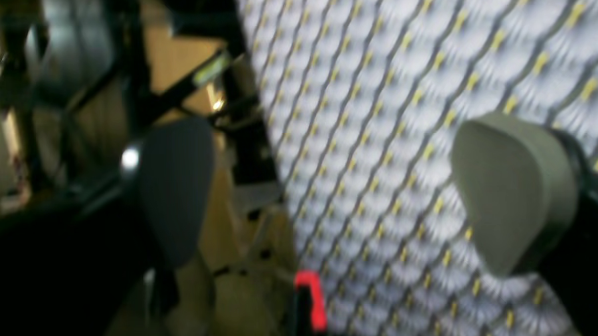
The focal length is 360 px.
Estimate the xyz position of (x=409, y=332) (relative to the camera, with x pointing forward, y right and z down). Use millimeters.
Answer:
(288, 90, 134)

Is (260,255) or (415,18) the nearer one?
(415,18)

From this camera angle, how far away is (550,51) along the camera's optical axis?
17.8 cm

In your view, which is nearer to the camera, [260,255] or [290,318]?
[290,318]

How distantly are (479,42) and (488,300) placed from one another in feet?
0.551

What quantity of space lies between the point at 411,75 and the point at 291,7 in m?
0.143

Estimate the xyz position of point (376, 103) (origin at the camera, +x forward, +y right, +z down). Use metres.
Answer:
(0.273, 0.060, -0.049)

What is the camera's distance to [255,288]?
1.836m

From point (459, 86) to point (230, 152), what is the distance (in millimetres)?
1169

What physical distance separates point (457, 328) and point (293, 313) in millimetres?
163

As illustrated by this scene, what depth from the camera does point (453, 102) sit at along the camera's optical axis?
0.742 ft

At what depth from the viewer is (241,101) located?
38.77 inches

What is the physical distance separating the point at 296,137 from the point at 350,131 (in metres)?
0.071

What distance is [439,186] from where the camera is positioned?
0.801 ft

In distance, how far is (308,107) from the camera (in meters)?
0.336

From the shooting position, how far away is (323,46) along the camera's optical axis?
307mm

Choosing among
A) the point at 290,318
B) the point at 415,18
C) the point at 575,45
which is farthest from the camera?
the point at 290,318

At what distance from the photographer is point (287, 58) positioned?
0.346 m

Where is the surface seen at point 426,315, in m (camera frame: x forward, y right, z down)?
(0.271, 0.098, 0.114)

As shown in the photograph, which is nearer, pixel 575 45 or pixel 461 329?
pixel 575 45

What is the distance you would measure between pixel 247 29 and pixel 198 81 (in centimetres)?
24.1

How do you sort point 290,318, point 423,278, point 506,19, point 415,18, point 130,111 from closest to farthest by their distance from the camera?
point 506,19 < point 415,18 < point 423,278 < point 290,318 < point 130,111

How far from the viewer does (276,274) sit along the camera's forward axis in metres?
1.670
